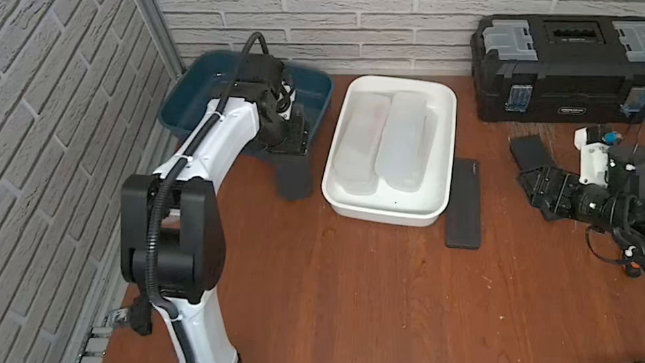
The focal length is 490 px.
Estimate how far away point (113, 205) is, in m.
0.99
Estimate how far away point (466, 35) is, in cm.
117.8
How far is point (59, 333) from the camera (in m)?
0.83
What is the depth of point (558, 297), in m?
0.89
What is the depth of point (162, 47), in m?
1.17
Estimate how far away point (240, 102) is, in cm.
66.1
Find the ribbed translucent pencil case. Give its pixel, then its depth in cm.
(406, 161), 97.1 cm
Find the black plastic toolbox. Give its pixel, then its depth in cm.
(526, 68), 101.2 cm
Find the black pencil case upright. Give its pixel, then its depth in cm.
(463, 218), 95.9 cm
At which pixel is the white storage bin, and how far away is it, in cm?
(426, 205), 98.0 cm
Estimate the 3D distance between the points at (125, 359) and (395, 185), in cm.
56.4
